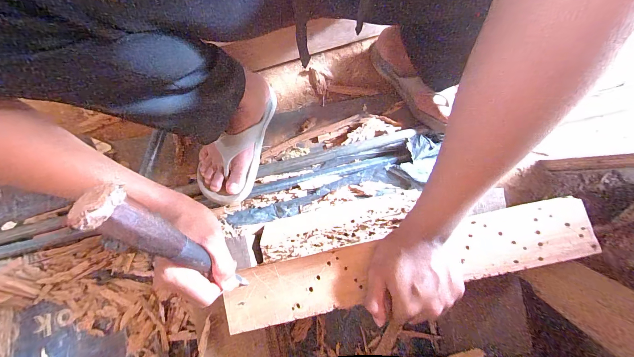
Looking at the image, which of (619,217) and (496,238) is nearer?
(496,238)

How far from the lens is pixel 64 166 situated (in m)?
0.249

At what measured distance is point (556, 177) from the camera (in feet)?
1.795

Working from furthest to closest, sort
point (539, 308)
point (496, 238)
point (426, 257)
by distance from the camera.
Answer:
point (539, 308) → point (496, 238) → point (426, 257)

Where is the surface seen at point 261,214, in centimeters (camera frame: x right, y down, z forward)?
(-11.0, 7.1, 53.0)

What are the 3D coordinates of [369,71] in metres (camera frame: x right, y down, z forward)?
(0.118, -0.241, 0.602)

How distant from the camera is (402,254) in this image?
12.03 inches

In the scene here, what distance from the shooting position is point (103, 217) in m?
0.202

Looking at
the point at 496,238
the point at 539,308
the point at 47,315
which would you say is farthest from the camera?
the point at 47,315

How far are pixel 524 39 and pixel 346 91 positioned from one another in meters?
0.456

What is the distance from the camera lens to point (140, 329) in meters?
0.497

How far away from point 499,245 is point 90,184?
0.466 metres

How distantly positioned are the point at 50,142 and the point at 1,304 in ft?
1.546

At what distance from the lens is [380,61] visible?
1.930 ft

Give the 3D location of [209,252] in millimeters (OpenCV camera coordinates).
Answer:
(-115, 79, 286)

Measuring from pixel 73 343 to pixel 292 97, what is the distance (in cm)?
64.0

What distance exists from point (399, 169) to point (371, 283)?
0.266 metres

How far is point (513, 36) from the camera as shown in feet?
0.563

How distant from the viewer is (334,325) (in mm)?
487

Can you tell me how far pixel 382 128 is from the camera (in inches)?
22.25

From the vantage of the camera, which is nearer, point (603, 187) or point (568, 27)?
point (568, 27)

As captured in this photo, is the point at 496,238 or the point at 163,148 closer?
the point at 496,238

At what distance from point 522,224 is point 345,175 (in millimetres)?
290
